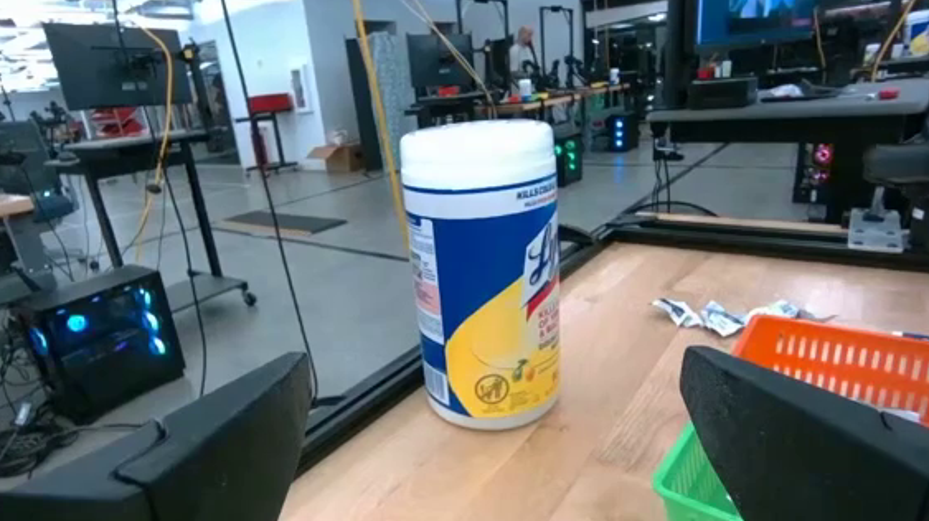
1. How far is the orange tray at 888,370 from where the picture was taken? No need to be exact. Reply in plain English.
36 centimeters, roughly.
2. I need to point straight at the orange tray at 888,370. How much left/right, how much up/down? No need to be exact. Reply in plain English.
29 centimeters right and 13 centimeters down, roughly.
